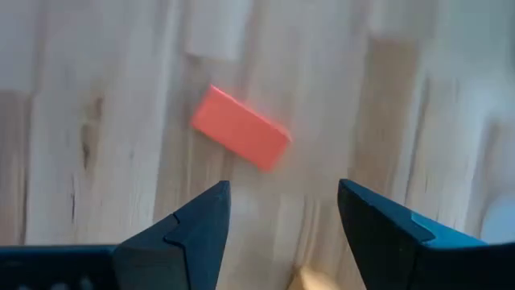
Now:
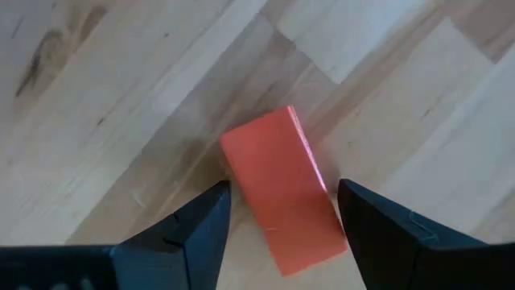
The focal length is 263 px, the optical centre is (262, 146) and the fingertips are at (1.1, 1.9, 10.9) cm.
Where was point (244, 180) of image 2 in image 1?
[221, 136]
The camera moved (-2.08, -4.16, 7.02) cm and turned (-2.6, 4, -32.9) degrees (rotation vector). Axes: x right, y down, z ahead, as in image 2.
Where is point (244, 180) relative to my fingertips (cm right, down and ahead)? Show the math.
Match in image 1: (221, 136)
Lens distortion: small
Corrected for the turn = (221, 136) rotated by (2.6, -4, 32.9) degrees = (218, 98)
Parallax in y = 98 − 180 = -82 px
Pixels from centre = 98 − 146 = -48 px
Depth = (focal length × move down − pixels from centre × move ahead) ÷ parallax = (263 × (-4.16) − (-48) × 7.02) ÷ (-82) = (-1094.08 − (-336.96)) ÷ (-82) = -757.12 ÷ (-82) = 9.2 cm
Right of the camera = (x − centre x) × depth ÷ focal length = (244 − 262) × 9.2 ÷ 263 = -0.6 cm
Down from the camera = (y − centre y) × depth ÷ focal length = (180 − 146) × 9.2 ÷ 263 = 1.2 cm
Offset = (right, down, depth) − fingertips = (-0.6, 1.2, 9.2) − (1.1, 1.9, 10.9) = (-1.7, -0.7, -1.7) cm
If I closed now, would that point be between the fingertips? maybe
